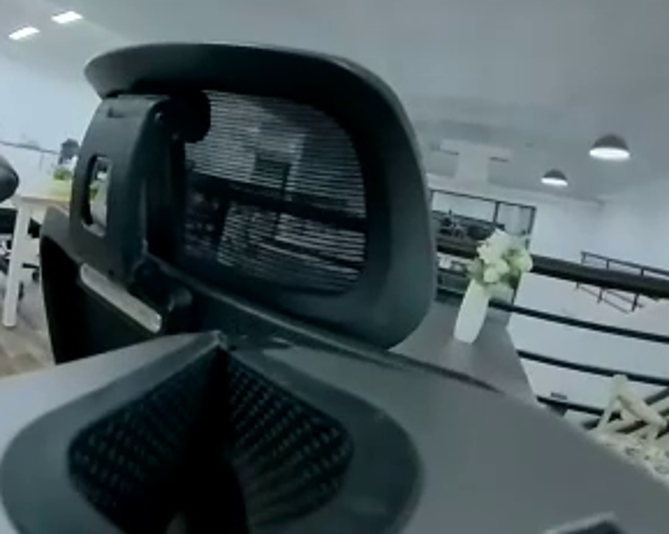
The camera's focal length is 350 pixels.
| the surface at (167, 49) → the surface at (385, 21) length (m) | 4.15 |
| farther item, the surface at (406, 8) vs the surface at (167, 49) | surface at (406, 8) |
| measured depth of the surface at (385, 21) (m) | 3.35 |
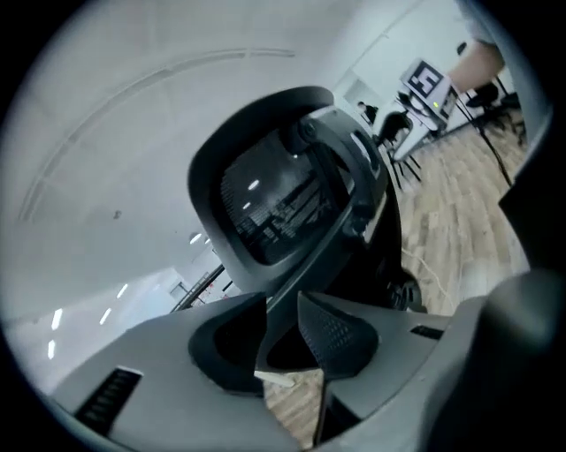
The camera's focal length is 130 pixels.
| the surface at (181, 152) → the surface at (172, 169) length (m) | 0.46 |
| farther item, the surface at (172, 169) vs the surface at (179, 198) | surface at (179, 198) |
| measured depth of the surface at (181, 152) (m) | 2.25 |
